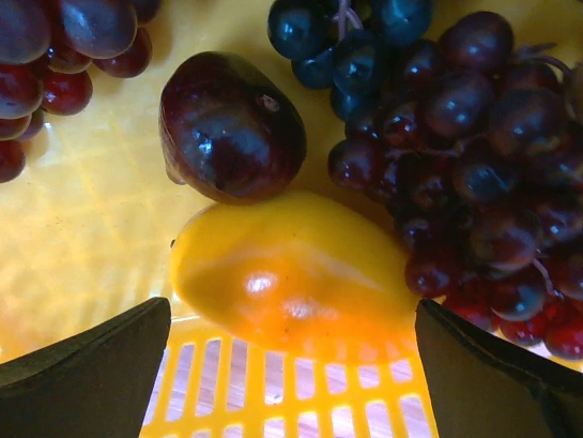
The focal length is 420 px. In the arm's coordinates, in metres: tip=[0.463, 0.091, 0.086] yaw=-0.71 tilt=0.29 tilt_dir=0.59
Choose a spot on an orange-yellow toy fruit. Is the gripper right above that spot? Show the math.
Orange-yellow toy fruit: at (292, 269)
Spot straight below the gripper: (291, 308)
Error right in the picture ≈ 0.001 m
Error up in the picture ≈ 0.014 m
Picture right, in the arm's axes = (cos(yaw), sin(yaw)) = (cos(-0.71), sin(-0.71)) = (0.758, -0.652)
Picture up, in the arm's axes = (-sin(yaw), cos(yaw)) = (0.652, 0.758)
Move = error right · picture right + error up · picture up = 0.001 · (0.758, -0.652) + 0.014 · (0.652, 0.758) = (0.010, 0.010) m
New position = tip + move = (0.463, 0.091) + (0.010, 0.010) = (0.473, 0.101) m
Distance to move = √(0.010² + 0.010²) = 0.014 m
Lined up (within 0.02 m)? 0.014 < 0.02, so yes
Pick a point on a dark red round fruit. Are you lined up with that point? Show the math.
Dark red round fruit: at (232, 127)
Spot straight below the gripper: (291, 308)
Error right in the picture ≈ -0.016 m
Error up in the picture ≈ 0.061 m
Picture right, in the arm's axes = (cos(yaw), sin(yaw)) = (cos(-0.71), sin(-0.71)) = (0.758, -0.652)
Picture up, in the arm's axes = (-sin(yaw), cos(yaw)) = (0.652, 0.758)
Move = error right · picture right + error up · picture up = -0.016 · (0.758, -0.652) + 0.061 · (0.652, 0.758) = (0.028, 0.057) m
New position = tip + move = (0.463, 0.091) + (0.028, 0.057) = (0.491, 0.148) m
Distance to move = √(0.028² + 0.057²) = 0.064 m
Lined up (within 0.02 m)? 0.064 ≥ 0.02, so no
